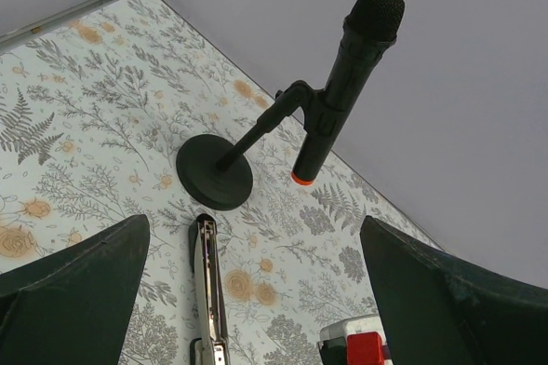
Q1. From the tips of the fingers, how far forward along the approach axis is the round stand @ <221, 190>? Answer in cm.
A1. The round stand @ <221, 190> is 21.8 centimetres ahead.

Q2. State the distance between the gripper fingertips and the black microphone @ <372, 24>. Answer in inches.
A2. Something like 9.5 inches.

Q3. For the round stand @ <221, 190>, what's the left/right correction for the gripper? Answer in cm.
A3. Best guess: 4.9 centimetres left.

